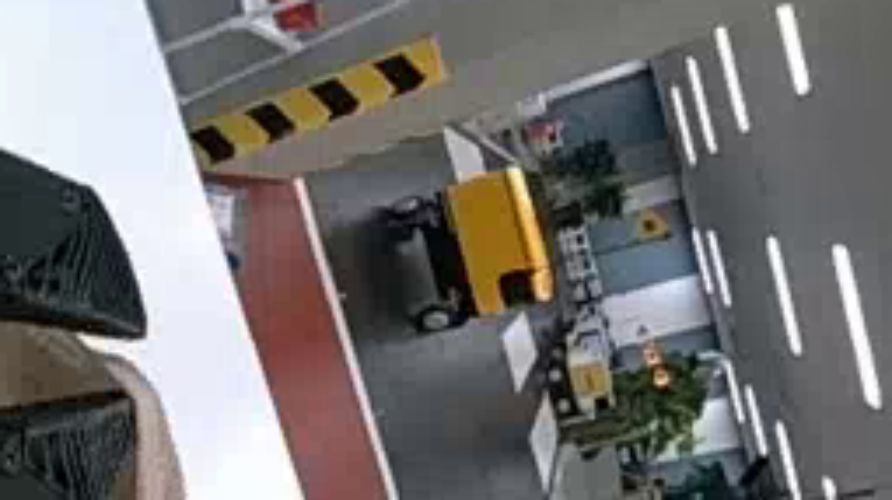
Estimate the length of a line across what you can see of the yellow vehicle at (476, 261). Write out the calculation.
True span ≈ 68.4 cm
Opposite edges: (455, 187), (490, 311)
Apparent span = √((490 - 455)² + (311 - 187)²) = 129 px
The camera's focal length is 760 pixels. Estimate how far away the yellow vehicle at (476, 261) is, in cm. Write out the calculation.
Depth = focal length × true span / apparent span = 760 × 68.4 / 129 = 403.0 cm
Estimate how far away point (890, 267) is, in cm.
475.8
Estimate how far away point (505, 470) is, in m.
5.47
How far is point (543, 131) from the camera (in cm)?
1049.2
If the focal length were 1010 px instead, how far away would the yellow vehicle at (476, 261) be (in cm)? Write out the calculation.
Depth = focal length × true span / apparent span = 1010 × 68.4 / 129 = 535.5 cm
